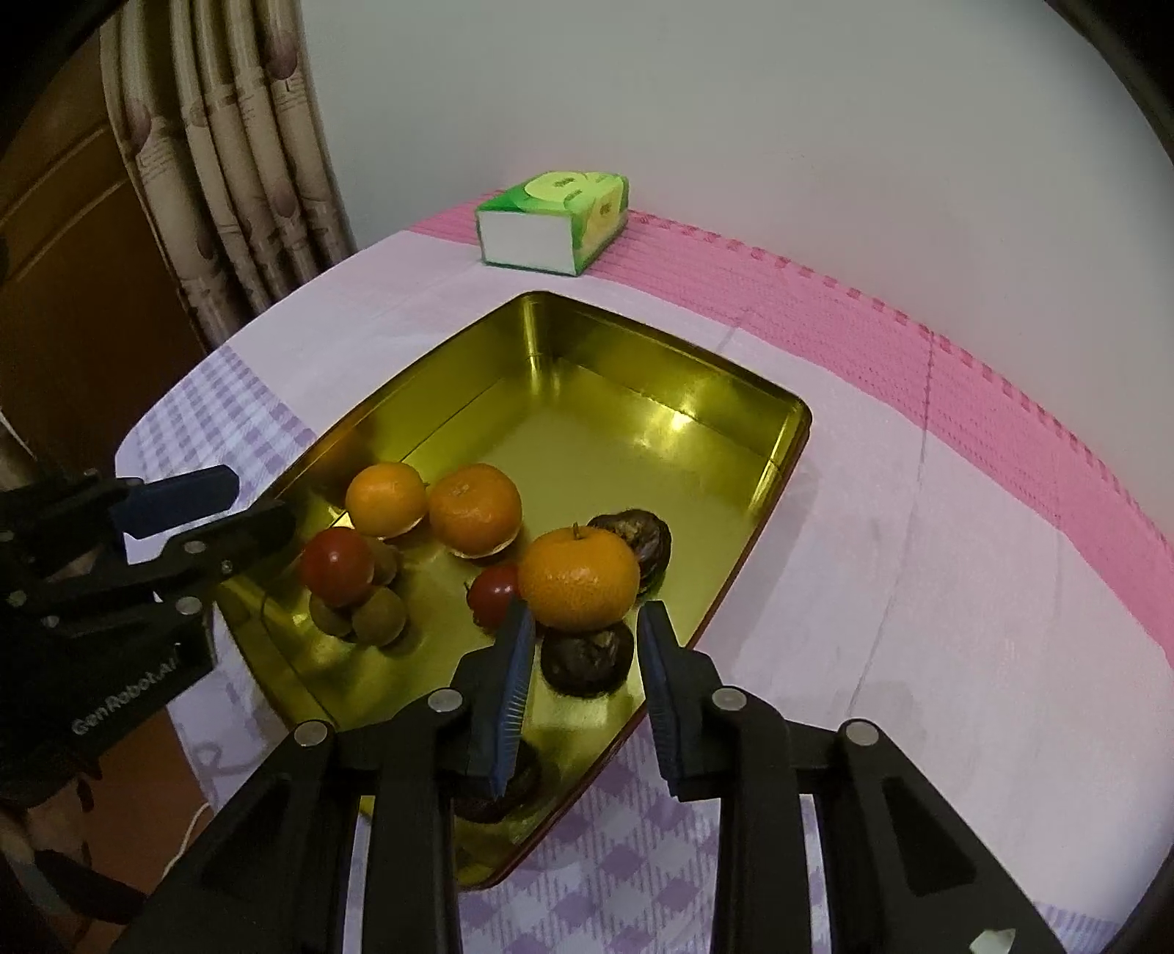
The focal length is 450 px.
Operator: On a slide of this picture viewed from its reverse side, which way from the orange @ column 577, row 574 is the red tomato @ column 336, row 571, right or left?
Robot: right
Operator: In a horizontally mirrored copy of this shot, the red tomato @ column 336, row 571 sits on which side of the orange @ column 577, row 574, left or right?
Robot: right
